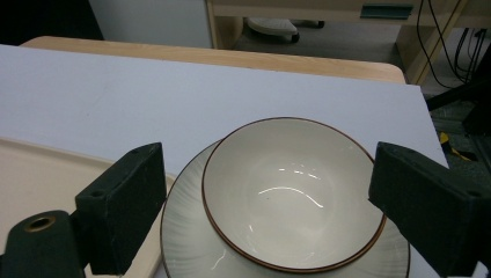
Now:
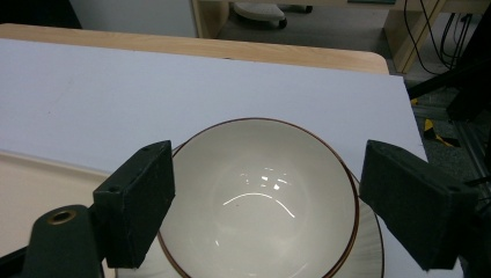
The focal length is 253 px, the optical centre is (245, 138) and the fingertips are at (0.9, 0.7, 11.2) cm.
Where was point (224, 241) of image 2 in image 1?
[257, 229]
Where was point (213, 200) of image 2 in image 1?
[246, 193]
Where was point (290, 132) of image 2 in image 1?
[320, 130]
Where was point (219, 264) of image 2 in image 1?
[254, 248]
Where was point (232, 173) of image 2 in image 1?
[263, 168]
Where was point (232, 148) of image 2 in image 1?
[265, 145]
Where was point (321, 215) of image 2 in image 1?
[350, 206]
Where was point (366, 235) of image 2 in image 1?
[391, 228]
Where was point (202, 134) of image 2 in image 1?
[238, 131]
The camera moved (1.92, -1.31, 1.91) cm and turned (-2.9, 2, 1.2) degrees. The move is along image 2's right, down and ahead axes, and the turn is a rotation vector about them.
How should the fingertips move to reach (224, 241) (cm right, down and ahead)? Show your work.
Same point in image 1: (257, 229)
Lens distortion: small
Corrected for the turn = (257, 229) rotated by (2.9, -2, -1.2) degrees = (250, 215)
Shift in x = 250 − 224 = 26 px
Pixels from centre = 250 − 245 = 5 px
Depth = (focal length × move right − pixels from centre × move ahead) / shift = (253 × 1.92 − 5 × 1.91) / 26 = (485.76 − 9.55) / 26 = 476.21 / 26 = 18.3 cm
Right of the camera = (x − centre x) × depth / focal length = (224 − 245) × 18.3 / 253 = -1.5 cm
Down from the camera = (y − centre y) × depth / focal length = (241 − 138) × 18.3 / 253 = 7.5 cm
Offset = (right, down, depth) − fingertips = (-1.5, 7.5, 18.3) − (0.9, 0.7, 11.2) = (-2.4, 6.8, 7.1) cm
Between the fingers? no
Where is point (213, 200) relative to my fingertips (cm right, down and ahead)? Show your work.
Same point in image 1: (246, 193)
Lens distortion: small
Corrected for the turn = (246, 193) rotated by (2.9, -2, -1.2) degrees = (238, 180)
Shift in x = 238 − 213 = 25 px
Pixels from centre = 238 − 245 = -7 px
Depth = (focal length × move right − pixels from centre × move ahead) / shift = (253 × 1.92 − (-7) × 1.91) / 25 = (485.76 − (-13.37)) / 25 = 499.13 / 25 = 20.0 cm
Right of the camera = (x − centre x) × depth / focal length = (213 − 245) × 20.0 / 253 = -2.5 cm
Down from the camera = (y − centre y) × depth / focal length = (200 − 138) × 20.0 / 253 = 4.9 cm
Offset = (right, down, depth) − fingertips = (-2.5, 4.9, 20.0) − (0.9, 0.7, 11.2) = (-3.4, 4.2, 8.8) cm
Between the fingers? no
